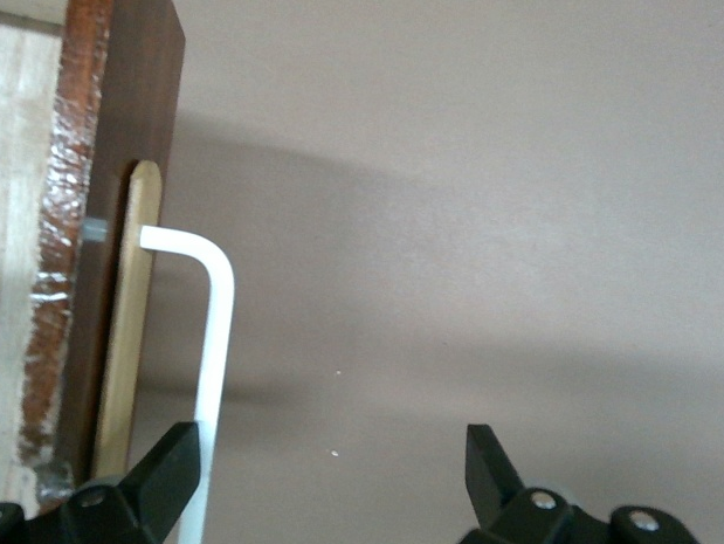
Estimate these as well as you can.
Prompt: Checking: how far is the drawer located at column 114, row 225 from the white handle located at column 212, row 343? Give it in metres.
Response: ~0.046 metres.

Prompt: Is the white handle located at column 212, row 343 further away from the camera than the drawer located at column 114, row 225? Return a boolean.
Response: True

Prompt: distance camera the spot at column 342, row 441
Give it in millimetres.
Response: ~304 millimetres.

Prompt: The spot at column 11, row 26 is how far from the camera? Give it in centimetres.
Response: ~16.4 centimetres.

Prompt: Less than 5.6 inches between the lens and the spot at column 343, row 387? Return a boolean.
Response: False

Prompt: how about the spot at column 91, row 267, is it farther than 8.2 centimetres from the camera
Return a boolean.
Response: True

